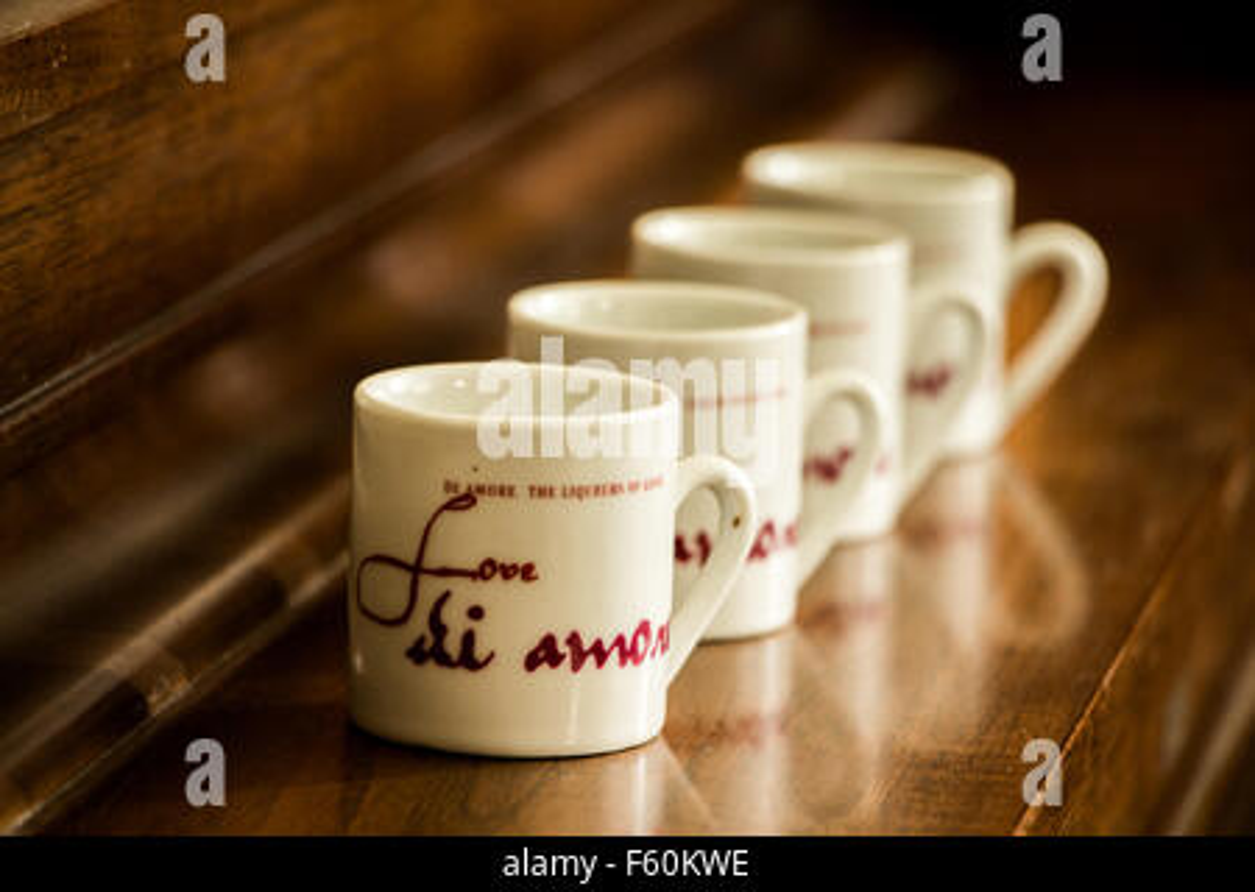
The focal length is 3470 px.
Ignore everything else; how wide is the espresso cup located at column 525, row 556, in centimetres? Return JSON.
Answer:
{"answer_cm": 6.9}
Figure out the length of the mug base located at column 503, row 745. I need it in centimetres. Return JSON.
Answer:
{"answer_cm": 5.6}
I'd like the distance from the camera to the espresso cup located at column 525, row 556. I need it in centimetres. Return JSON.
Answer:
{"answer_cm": 62.3}
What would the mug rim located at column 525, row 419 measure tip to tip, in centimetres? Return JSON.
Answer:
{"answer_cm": 5.9}
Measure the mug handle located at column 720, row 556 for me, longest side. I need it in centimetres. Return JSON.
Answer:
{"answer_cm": 4.4}
